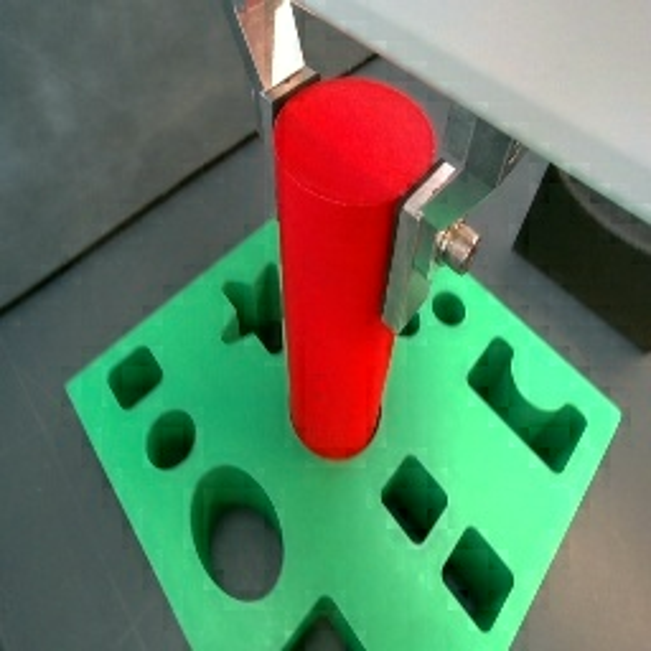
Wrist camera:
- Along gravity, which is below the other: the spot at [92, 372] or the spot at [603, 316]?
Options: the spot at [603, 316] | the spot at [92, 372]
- the spot at [603, 316]
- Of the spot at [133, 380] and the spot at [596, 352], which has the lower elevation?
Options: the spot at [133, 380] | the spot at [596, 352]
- the spot at [596, 352]
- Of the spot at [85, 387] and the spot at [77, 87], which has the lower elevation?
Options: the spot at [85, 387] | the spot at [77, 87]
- the spot at [85, 387]
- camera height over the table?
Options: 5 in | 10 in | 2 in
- 10 in
